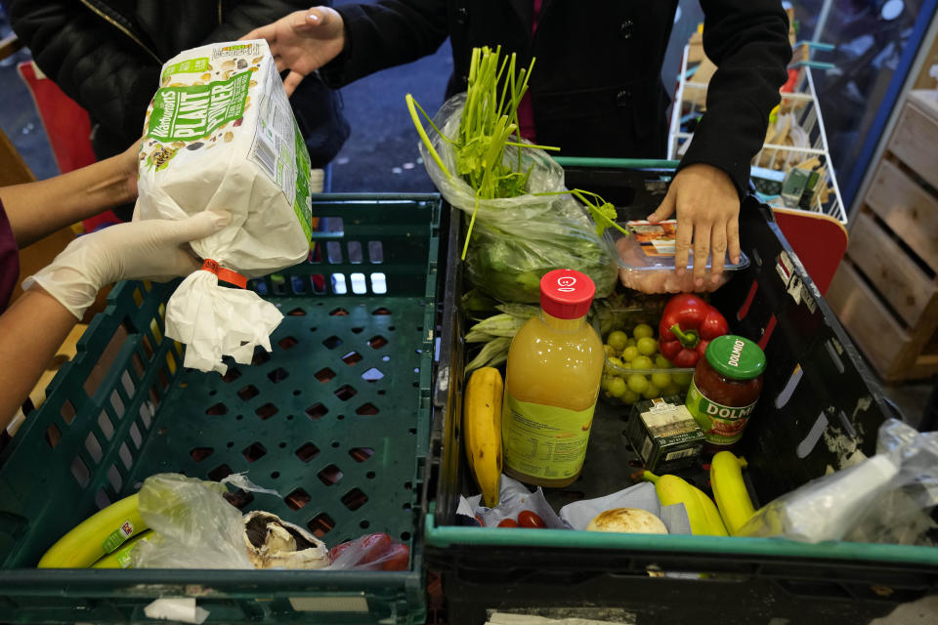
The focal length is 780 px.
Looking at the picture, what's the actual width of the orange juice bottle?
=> 8.6 centimeters
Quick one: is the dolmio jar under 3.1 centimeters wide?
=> nope
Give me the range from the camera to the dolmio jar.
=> 77.3 centimeters
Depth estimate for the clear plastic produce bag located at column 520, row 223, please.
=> 86.4 centimeters
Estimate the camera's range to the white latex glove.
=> 73.3 centimeters
